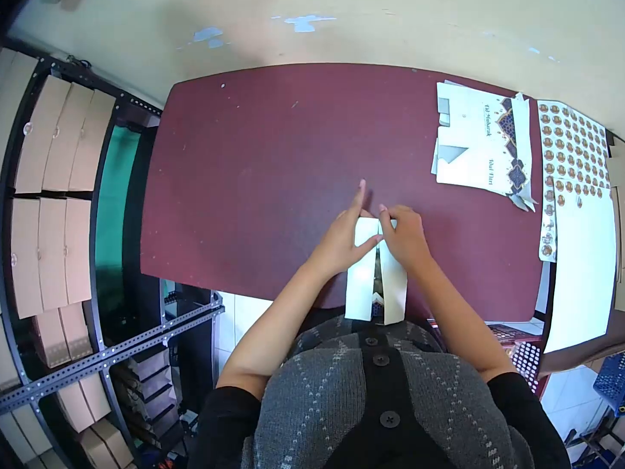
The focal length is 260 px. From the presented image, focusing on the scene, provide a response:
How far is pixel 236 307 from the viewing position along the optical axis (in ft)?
4.862

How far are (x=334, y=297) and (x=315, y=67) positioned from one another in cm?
60.5

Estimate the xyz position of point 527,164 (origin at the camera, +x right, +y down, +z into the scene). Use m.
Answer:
(0.535, -0.189, 0.483)

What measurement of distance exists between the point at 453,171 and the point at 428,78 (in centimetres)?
26.6

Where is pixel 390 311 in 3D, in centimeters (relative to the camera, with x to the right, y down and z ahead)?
(13.2, 13.2, 42.4)

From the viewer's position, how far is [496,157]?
503 mm

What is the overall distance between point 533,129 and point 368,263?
1.959ft

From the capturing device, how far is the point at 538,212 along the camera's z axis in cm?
48.6

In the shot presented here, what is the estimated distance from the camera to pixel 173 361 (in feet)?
5.108

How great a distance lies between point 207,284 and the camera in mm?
683

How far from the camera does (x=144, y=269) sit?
73.1cm

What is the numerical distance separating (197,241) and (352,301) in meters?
0.463

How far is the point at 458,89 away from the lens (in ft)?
1.721

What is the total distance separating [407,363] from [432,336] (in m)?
0.234

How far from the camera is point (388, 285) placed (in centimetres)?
43.4

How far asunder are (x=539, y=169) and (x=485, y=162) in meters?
0.178

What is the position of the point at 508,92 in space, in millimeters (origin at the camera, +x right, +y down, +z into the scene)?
(520, -409, 495)

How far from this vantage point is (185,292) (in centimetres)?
142.2
